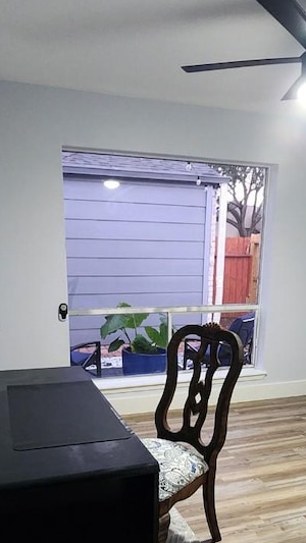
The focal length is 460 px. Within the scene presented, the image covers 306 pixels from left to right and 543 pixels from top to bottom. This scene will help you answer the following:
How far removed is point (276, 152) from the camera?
13.4 feet

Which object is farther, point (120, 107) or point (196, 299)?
point (196, 299)

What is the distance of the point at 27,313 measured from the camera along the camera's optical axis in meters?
3.45

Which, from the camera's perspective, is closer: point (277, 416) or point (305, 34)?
point (305, 34)

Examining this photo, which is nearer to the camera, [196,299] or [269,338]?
[269,338]

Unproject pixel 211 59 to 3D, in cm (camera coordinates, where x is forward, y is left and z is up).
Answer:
(289, -33, 112)

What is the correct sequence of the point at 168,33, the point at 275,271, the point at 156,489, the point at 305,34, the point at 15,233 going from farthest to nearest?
the point at 275,271 > the point at 15,233 > the point at 168,33 > the point at 305,34 > the point at 156,489

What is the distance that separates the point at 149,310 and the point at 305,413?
5.31 feet

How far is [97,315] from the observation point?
3.71 metres

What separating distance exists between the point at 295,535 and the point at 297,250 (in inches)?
105

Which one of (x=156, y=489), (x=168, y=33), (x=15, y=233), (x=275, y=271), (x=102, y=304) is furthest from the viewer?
(x=102, y=304)

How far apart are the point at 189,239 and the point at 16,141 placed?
277 centimetres

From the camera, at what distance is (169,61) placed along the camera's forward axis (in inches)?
116

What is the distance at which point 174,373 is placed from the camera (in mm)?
2317

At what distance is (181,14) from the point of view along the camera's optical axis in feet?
7.80

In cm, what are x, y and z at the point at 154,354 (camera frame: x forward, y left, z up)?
(404, -2, -76)

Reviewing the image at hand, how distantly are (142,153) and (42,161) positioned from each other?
29.1 inches

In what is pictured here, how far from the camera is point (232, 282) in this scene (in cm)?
528

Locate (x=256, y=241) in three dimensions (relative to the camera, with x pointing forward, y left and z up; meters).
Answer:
(4.48, -0.98, 0.23)

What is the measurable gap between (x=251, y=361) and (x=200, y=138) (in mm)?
1983

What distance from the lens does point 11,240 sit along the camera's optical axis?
3417 millimetres

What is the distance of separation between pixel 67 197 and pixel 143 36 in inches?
116

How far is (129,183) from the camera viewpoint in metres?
5.50
